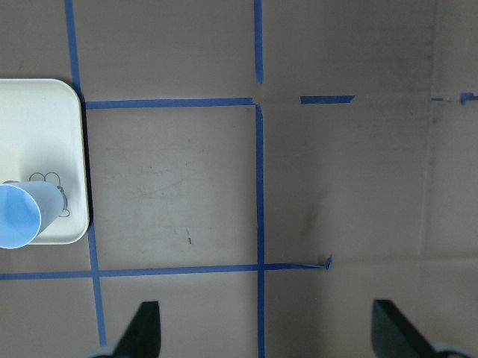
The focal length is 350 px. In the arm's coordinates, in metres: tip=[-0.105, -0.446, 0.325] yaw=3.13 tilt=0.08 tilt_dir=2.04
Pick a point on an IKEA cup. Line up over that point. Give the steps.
IKEA cup: at (20, 219)
Where the gripper would land: (241, 180)
Error right in the picture ≈ -0.289 m
Error up in the picture ≈ -0.040 m
Picture right, in the arm's axes = (cos(yaw), sin(yaw)) = (cos(3.13), sin(3.13)) = (-1.000, 0.012)
Picture up, in the arm's axes = (-sin(yaw), cos(yaw)) = (-0.012, -1.000)
Move = error right × picture right + error up × picture up = -0.289 × (-1.000, 0.012) + (-0.040) × (-0.012, -1.000) = (0.289, 0.037) m
New position = tip + move = (-0.105, -0.446) + (0.289, 0.037) = (0.184, -0.409) m
Length of the move = √(0.289² + 0.037²) = 0.291 m
Lined up before moving (within 0.02 m)? 0.291 ≥ 0.02, so no
